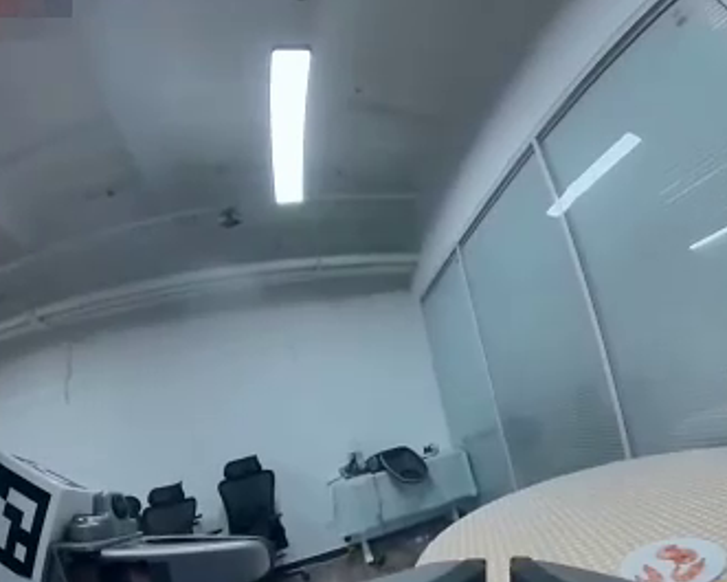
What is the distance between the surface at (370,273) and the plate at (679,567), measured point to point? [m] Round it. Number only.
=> 3.4
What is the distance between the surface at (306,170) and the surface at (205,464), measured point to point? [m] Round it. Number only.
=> 2.8
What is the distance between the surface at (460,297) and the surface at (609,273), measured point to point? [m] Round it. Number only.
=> 1.5
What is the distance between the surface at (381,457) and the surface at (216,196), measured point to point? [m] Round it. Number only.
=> 3.0
